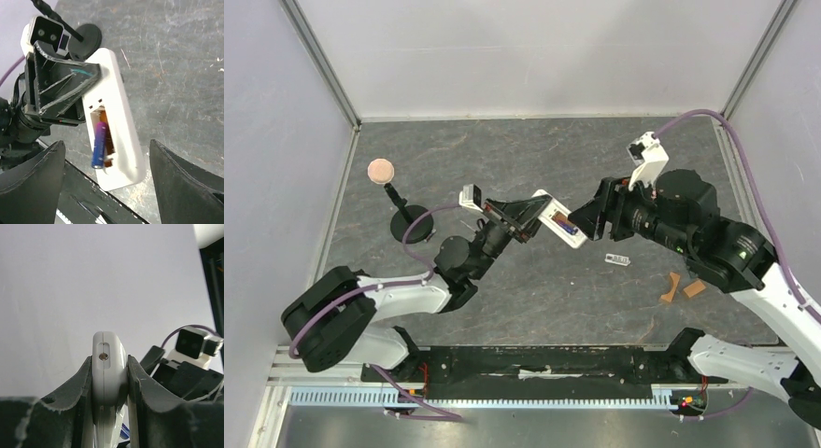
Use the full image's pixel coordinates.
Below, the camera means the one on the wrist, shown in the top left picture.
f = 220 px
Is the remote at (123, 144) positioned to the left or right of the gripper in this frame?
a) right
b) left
a) right
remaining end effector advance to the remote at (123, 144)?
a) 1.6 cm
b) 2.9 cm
a) 1.6 cm
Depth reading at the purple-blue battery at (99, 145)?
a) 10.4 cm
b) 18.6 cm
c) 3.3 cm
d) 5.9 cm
b) 18.6 cm
